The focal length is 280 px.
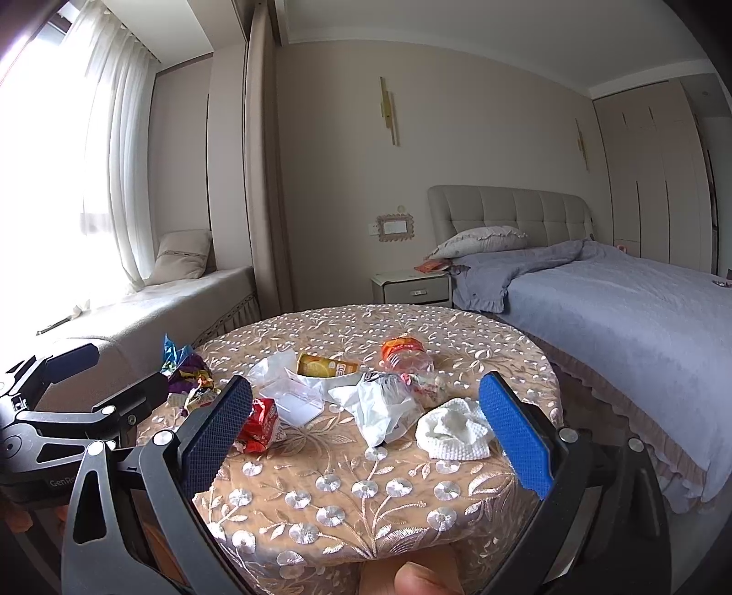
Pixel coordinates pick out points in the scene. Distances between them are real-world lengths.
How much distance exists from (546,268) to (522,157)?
1364mm

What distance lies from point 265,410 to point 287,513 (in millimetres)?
119

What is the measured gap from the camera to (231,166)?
4.511ft

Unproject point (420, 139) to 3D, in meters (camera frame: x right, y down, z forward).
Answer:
(0.424, -1.243, 1.890)

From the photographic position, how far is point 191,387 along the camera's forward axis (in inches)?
13.14

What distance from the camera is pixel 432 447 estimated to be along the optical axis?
0.244 metres

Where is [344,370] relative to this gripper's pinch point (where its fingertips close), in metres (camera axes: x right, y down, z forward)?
(-0.032, 0.065, 0.275)

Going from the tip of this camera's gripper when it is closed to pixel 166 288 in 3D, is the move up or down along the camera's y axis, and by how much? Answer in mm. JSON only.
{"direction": "up", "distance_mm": 89}

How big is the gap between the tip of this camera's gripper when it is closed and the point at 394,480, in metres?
0.170

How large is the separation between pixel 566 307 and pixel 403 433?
0.915m

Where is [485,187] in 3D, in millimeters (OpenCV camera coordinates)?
(970, -909, 1996)

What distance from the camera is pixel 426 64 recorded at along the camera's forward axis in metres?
1.735

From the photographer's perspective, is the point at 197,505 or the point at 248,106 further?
the point at 248,106

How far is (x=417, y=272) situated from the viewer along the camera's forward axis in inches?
77.19

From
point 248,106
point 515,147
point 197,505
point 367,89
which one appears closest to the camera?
point 197,505

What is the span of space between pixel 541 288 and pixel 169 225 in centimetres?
208.3

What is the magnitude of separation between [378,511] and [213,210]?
5.535ft

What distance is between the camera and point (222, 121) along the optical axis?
1.296 metres

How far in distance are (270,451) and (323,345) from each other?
31.6 centimetres

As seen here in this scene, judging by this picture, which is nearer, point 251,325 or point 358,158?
point 251,325

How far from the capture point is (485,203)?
1.981m

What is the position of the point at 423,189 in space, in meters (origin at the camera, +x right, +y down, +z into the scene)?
(0.443, -0.842, 1.984)

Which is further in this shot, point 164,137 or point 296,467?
point 164,137

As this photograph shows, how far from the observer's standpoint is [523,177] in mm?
2071

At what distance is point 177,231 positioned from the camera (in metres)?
1.427

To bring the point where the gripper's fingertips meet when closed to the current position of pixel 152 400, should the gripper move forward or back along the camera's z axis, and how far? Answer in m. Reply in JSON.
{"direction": "back", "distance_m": 0.023}

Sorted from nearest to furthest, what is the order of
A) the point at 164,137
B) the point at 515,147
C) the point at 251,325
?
the point at 251,325, the point at 164,137, the point at 515,147
